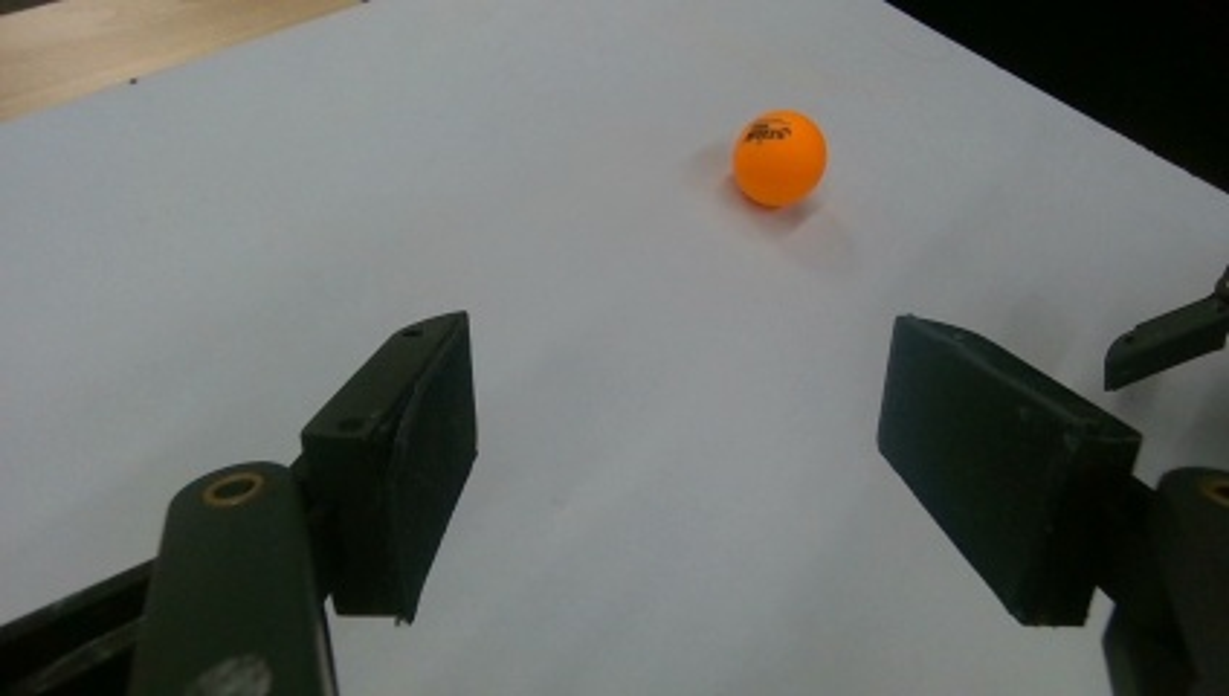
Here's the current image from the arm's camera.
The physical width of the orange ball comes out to 4 cm.
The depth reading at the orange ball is 26 cm.
